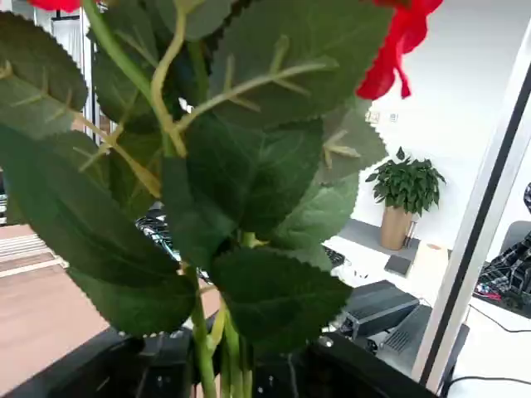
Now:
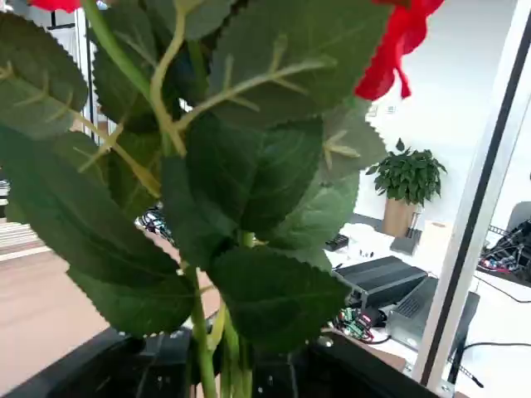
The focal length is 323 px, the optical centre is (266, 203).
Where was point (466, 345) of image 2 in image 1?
[453, 379]
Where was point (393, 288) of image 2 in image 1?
[385, 317]
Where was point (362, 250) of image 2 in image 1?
[356, 271]
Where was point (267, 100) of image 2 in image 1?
moved
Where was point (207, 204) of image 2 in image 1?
moved
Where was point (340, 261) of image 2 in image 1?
hidden
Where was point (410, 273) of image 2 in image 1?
[402, 300]
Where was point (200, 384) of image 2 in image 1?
on the gripper
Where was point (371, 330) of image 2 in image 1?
hidden
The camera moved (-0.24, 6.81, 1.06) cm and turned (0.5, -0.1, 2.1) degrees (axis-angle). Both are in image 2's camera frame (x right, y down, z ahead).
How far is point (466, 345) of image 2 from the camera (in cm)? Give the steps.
Same point in image 1: (453, 379)
Lens distortion: small
Without the rotation = (453, 379) rotated by (-0.5, 0.1, -2.1) degrees = (461, 376)
Parallax in y = 376 - 345 = 31 px
Pixels from centre = 376 - 203 = 173 px
Depth = (focal length * move down - pixels from centre * move ahead) / parallax = (323 * 6.81 - 173 * 1.06) / 31 = (2199.63 - 183.38) / 31 = 2016.25 / 31 = 65.0 cm
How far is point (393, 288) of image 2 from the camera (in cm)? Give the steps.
Same point in image 1: (385, 317)
Lens distortion: small
Without the rotation = (385, 317) rotated by (-0.5, 0.1, -2.1) degrees = (390, 316)
Parallax in y = 316 - 288 = 28 px
Pixels from centre = 316 - 203 = 113 px
Depth = (focal length * move down - pixels from centre * move ahead) / parallax = (323 * 6.81 - 113 * 1.06) / 28 = (2199.63 - 119.78) / 28 = 2079.85 / 28 = 74.3 cm
